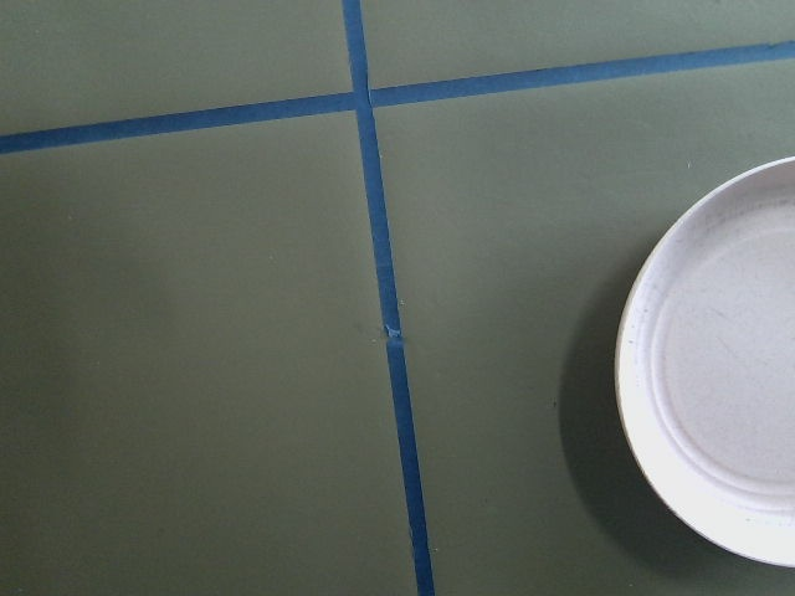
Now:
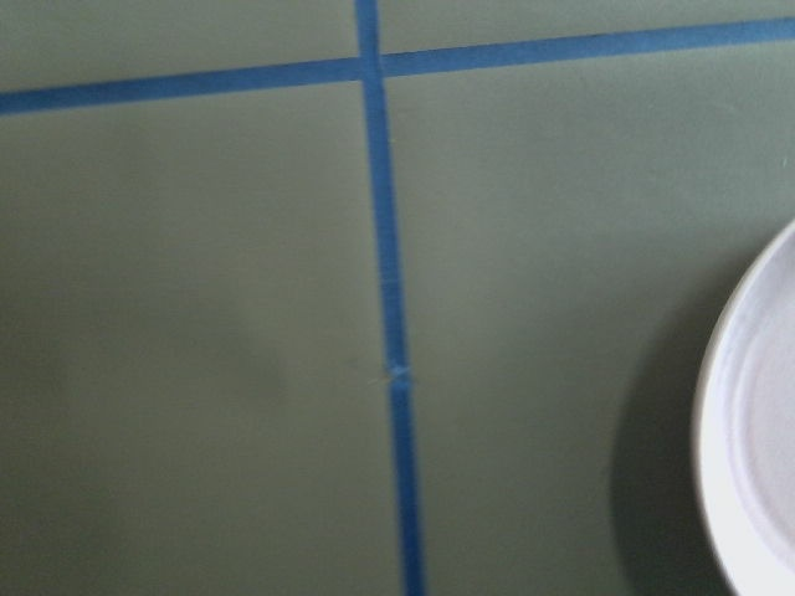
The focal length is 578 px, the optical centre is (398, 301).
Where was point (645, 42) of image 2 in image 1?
[576, 74]
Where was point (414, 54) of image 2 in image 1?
[397, 88]
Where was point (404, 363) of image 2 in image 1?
[397, 327]
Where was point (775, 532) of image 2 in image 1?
[684, 449]
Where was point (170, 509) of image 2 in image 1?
[220, 445]
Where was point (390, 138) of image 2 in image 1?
[381, 155]
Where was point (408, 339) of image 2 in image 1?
[398, 310]
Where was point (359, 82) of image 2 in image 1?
[354, 111]
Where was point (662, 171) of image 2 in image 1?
[592, 174]
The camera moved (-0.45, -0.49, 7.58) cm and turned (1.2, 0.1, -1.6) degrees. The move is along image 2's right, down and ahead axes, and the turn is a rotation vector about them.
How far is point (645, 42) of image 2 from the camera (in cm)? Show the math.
Match in image 1: (576, 74)
Lens distortion: small
With the camera's turn undone = (576, 74) rotated by (-1.2, -0.1, 1.6) degrees = (580, 93)
Disparity in x = 580 − 645 = -65 px
Pixels from centre = 580 − 398 = 182 px
Depth = (focal length × move right − pixels from centre × move ahead) / disparity = (578 × (-0.45) − 182 × 7.58) / (-65) = (-260.1 − 1379.56) / (-65) = -1639.66 / (-65) = 25.2 cm
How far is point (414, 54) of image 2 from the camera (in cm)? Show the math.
Match in image 1: (397, 88)
Lens distortion: small
With the camera's turn undone = (397, 88) rotated by (-1.2, -0.1, 1.6) degrees = (402, 102)
Disparity in y = 102 − 54 = 48 px
Pixels from centre = 102 − 301 = -199 px
Depth = (focal length × move down − pixels from centre × move ahead) / disparity = (578 × (-0.49) − (-199) × 7.58) / 48 = (-283.22 − (-1508.42)) / 48 = 1225.2 / 48 = 25.5 cm
